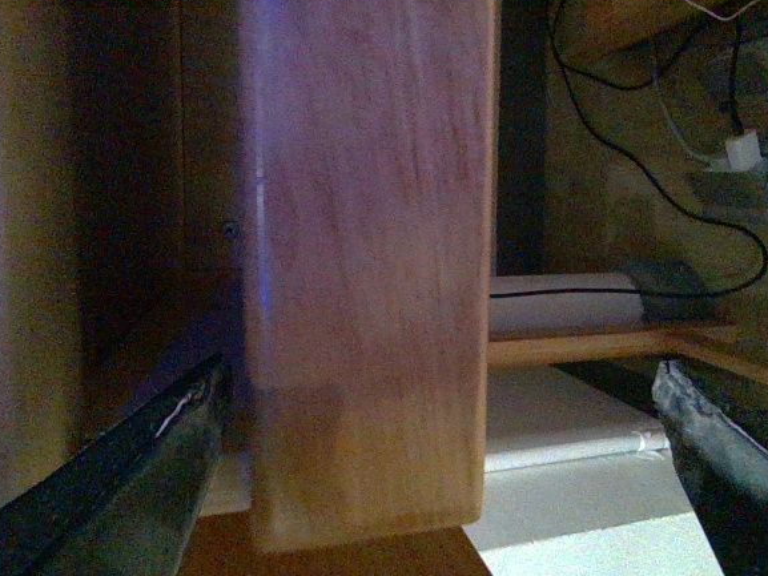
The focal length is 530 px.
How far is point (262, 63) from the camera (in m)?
0.082
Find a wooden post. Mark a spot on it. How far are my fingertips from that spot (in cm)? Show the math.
Where the fingertips would meet: pixel (441, 376), depth ≈ 10.2 cm
Wooden post: pixel (362, 244), depth ≈ 8.7 cm
Forward = object depth - fingertip depth = 8.7 - 10.2 = -1.5 cm
Right of the fingertips ≈ -1.4 cm
Down from the fingertips ≈ -2.5 cm
Straight-line distance = √(forward² + right² + down²) = √((-1.5)² + (-1.4)² + (-2.5)²) = 3.2 cm
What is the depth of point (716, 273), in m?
0.780
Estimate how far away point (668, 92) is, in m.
0.876
